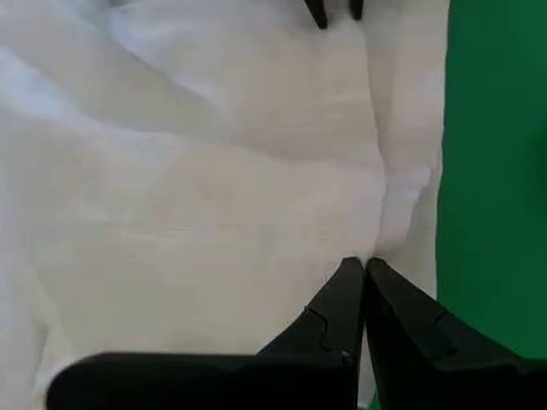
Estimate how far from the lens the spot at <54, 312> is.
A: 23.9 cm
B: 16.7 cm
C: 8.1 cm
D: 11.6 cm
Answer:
B
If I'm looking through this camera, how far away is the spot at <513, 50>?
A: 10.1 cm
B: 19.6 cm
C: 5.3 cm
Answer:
B
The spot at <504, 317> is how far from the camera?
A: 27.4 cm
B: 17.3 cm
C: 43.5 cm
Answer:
B
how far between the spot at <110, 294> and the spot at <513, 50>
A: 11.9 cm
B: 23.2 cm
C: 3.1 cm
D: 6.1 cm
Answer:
B
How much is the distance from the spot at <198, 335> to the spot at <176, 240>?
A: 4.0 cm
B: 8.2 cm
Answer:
A
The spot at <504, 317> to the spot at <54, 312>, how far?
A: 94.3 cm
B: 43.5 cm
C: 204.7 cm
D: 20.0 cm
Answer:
D
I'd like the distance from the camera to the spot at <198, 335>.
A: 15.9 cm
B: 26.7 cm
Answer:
A
